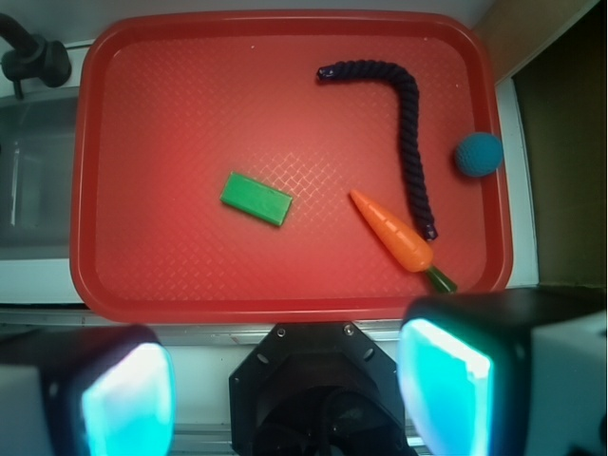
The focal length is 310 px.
How far into the scene is the green block near (256, 198), counting from the camera (inches)? Roughly is fine. Digits only. 11
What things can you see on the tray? A rope, ball, carrot and block
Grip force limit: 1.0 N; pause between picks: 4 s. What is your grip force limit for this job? My grip force limit is 1.0 N.
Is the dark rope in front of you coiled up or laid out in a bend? Laid out in a bend
Under 6 in from the camera, the blue ball near (477, 154)? (Y/N) N
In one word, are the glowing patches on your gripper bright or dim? Bright
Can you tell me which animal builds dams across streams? Beavers build dams across streams.
